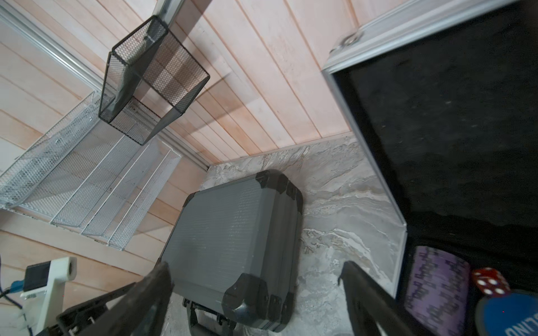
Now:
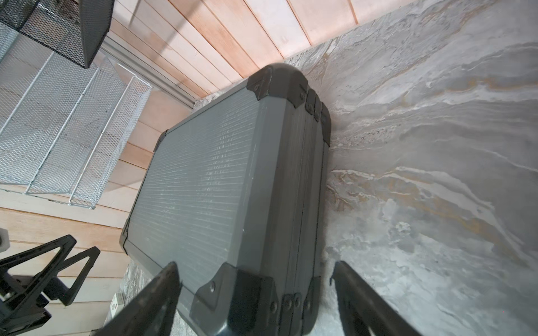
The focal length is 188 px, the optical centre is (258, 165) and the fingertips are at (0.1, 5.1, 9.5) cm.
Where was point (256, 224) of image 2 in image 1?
[259, 254]
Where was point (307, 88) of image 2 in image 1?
[287, 182]
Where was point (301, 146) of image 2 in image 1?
[283, 214]
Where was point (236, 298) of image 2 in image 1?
[248, 289]
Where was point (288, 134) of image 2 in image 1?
[276, 208]
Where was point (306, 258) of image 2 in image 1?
[285, 278]
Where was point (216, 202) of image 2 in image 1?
[237, 243]
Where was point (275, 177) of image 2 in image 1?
[269, 230]
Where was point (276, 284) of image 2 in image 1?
[268, 286]
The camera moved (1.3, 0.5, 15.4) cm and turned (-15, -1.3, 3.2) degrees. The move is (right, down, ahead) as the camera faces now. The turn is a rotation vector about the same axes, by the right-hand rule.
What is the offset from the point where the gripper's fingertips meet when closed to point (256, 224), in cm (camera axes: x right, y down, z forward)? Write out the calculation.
Same point in image 1: (259, 254)
Lens distortion: small, but non-square pixels can throw off triangulation
Depth ≈ 12.5 cm
Right of the camera ≈ -0.1 cm
Down from the camera ≈ 3.7 cm
From the fingertips = (right, down, depth) - fingertips = (-0.1, 3.7, 12.5) - (0.1, 5.1, 9.5) = (-0.2, -1.4, 3.0) cm
Between the fingers? no
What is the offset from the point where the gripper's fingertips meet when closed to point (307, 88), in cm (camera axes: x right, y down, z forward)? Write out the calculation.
Same point in image 1: (287, 182)
Lens distortion: small, but non-square pixels can throw off triangulation
Depth ≈ 17.1 cm
Right of the camera ≈ 4.5 cm
Down from the camera ≈ -6.5 cm
From the fingertips = (right, down, depth) - fingertips = (4.5, -6.5, 17.1) - (0.1, 5.1, 9.5) = (4.4, -11.6, 7.6) cm
Between the fingers? no
